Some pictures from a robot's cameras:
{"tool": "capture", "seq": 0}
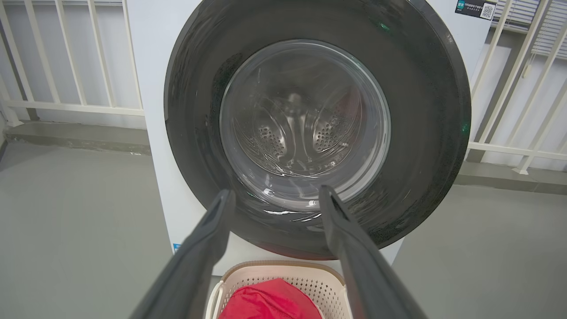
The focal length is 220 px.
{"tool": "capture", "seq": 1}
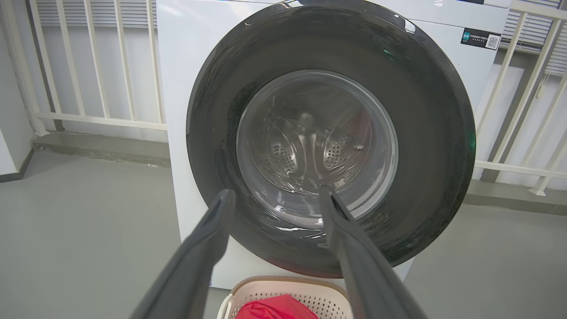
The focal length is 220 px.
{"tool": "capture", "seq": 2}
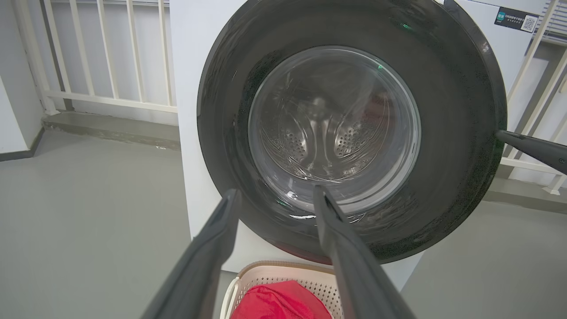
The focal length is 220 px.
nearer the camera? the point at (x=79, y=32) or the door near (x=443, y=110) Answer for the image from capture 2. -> Looking at the point at (x=79, y=32) and the door near (x=443, y=110), the camera sits closer to the door near (x=443, y=110).
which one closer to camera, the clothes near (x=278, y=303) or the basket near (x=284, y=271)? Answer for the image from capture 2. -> Measured from the camera, the closer of the clothes near (x=278, y=303) and the basket near (x=284, y=271) is the clothes.
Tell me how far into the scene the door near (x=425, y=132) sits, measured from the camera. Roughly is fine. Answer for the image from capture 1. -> The camera sees the door near (x=425, y=132) at a depth of 343 millimetres.
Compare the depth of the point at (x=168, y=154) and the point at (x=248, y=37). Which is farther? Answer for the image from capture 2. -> Seen from the camera, of the point at (x=168, y=154) and the point at (x=248, y=37) the further one is the point at (x=168, y=154).
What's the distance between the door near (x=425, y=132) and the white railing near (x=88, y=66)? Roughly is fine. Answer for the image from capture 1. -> The real-world distance between the door near (x=425, y=132) and the white railing near (x=88, y=66) is approximately 1639 millimetres.
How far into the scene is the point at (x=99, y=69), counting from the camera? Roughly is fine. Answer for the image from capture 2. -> The camera is separated from the point at (x=99, y=69) by 1206 millimetres.
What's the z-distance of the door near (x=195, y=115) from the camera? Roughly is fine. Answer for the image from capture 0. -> The z-distance from the camera to the door near (x=195, y=115) is 374 millimetres.
